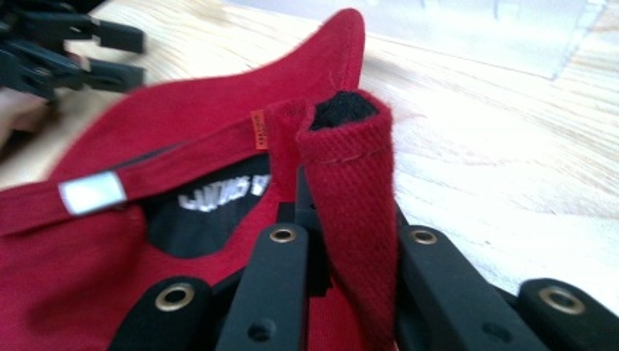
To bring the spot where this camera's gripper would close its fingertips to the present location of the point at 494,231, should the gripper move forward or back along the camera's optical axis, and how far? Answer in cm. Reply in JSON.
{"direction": "forward", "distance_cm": 1.9}

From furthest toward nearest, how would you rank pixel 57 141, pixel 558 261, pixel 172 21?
pixel 172 21, pixel 57 141, pixel 558 261

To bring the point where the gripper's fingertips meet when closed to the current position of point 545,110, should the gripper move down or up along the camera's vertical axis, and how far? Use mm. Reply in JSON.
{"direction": "up", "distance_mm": 38}

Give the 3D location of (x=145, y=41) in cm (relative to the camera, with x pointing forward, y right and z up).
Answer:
(31.1, -16.1, 13.1)

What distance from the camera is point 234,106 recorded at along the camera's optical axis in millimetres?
215

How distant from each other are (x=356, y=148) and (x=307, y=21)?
0.746 feet

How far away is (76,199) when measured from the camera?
167 mm

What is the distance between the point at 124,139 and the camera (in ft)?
0.712

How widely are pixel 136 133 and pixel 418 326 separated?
21.6cm

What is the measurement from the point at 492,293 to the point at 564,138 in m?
0.125

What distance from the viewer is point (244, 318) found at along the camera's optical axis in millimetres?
52

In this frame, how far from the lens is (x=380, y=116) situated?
2.49 inches

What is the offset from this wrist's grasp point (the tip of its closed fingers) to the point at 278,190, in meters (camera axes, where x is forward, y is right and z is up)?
(0.062, -0.026, -0.002)

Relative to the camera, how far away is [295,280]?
2.42 inches

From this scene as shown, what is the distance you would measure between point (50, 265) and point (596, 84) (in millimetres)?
284

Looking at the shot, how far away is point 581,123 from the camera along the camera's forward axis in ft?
0.472

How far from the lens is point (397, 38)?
208mm

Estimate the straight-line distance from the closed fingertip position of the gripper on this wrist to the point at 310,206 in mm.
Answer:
27

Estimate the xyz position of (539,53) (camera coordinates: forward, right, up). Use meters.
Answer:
(0.155, 0.113, 0.060)

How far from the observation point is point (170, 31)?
1.071ft

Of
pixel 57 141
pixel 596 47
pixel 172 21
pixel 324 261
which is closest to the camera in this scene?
pixel 324 261

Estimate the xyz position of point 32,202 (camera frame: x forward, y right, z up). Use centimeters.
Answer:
(16.3, -14.3, -1.4)

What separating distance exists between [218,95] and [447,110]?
0.489 ft

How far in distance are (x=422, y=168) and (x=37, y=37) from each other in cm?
28.5

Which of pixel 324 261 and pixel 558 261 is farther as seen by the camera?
pixel 558 261

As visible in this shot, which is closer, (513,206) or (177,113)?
(513,206)

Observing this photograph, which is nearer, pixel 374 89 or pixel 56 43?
pixel 374 89
